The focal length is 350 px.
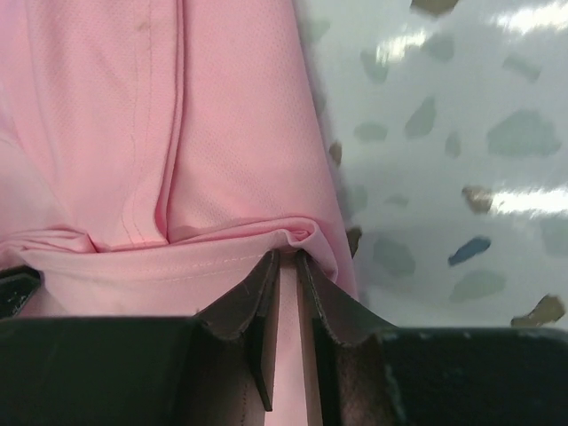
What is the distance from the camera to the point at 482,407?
1.14 inches

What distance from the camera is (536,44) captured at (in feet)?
0.320

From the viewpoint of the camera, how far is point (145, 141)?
15.7 cm

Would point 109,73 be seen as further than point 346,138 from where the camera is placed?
Yes

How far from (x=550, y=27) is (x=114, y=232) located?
0.197m

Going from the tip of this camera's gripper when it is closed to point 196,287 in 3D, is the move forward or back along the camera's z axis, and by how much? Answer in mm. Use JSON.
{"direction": "forward", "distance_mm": 34}

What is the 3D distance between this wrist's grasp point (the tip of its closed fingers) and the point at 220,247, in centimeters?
3.5

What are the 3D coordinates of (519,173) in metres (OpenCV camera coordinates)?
(0.073, -0.014, 0.111)

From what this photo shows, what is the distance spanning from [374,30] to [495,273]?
0.094 m

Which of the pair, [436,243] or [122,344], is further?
[436,243]

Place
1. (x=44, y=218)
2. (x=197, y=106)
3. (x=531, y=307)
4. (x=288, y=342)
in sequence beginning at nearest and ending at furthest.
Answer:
(x=531, y=307) → (x=197, y=106) → (x=288, y=342) → (x=44, y=218)

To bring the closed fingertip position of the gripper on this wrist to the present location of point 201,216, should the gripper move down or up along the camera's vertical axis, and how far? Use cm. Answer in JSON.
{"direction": "up", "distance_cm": 1.9}

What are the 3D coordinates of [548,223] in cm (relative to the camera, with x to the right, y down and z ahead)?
(8.4, 0.2, 11.3)

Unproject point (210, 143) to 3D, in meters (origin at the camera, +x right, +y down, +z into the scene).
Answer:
(-0.034, -0.032, 0.148)

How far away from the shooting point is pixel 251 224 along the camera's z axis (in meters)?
0.153

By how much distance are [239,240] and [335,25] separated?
9.4 cm

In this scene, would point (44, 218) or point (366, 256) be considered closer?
point (366, 256)

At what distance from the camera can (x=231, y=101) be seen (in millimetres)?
139

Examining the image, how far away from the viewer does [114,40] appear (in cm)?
14.7

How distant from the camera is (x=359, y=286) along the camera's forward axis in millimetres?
147

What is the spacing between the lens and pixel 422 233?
0.425 feet

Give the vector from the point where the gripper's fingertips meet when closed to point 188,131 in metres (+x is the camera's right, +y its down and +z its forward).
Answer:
(-0.043, -0.055, 0.000)

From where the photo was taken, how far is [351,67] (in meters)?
0.118

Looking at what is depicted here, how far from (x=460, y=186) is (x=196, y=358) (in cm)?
10.8

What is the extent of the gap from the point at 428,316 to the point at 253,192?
0.088 m

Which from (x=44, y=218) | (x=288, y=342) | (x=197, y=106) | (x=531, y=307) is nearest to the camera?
(x=531, y=307)

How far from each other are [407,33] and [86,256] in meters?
0.195
